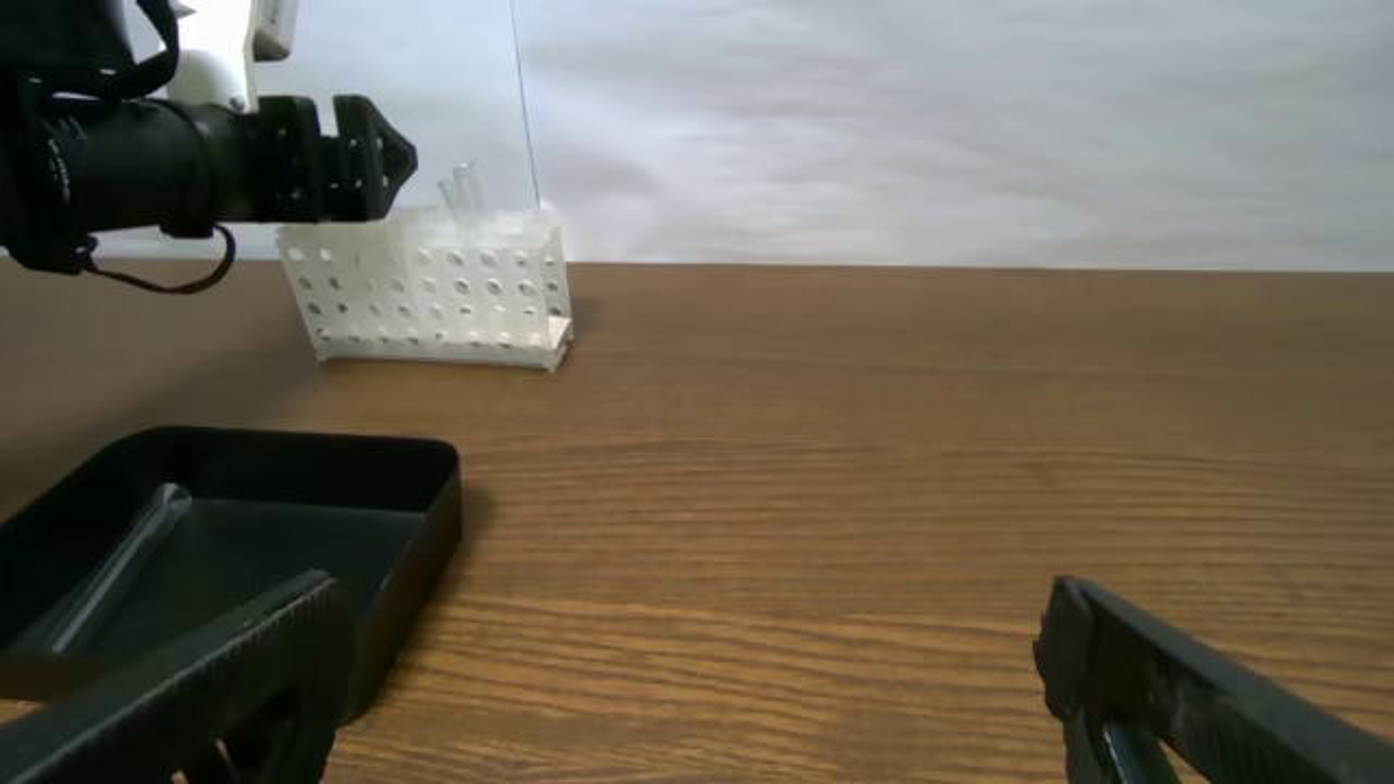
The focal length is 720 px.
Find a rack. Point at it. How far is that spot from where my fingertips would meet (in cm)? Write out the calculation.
Where the fingertips would meet: pixel (696, 618), depth ≈ 9.9 cm
Rack: pixel (436, 284), depth ≈ 46.0 cm
Forward = object depth − fingertip depth = 46.0 − 9.9 = 36.1 cm
Right of the fingertips ≈ -16.6 cm
Down from the fingertips ≈ -10.5 cm
Distance = √(forward² + right² + down²) = √(36.1² + (-16.6)² + (-10.5)²) = 41.1 cm
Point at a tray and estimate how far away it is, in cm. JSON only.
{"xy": [218, 543], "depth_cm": 35.0}
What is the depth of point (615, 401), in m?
0.45
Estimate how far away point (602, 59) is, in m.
0.55
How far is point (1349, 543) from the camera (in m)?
0.34
